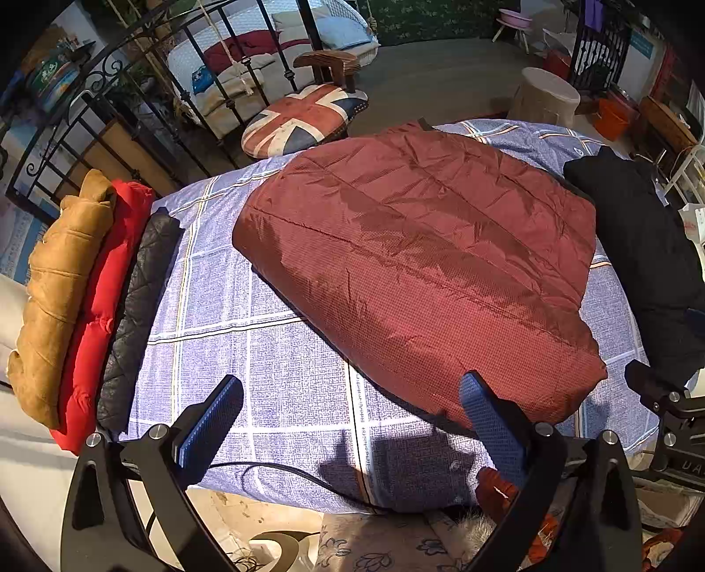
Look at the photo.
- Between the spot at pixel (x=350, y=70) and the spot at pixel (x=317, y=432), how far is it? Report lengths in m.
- I'd say 0.784m.
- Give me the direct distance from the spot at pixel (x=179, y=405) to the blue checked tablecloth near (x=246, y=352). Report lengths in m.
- Roughly 0.153m in a straight line.
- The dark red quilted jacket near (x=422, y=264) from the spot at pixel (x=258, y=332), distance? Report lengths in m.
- 0.255m or so.
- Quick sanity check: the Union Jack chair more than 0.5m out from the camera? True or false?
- True.
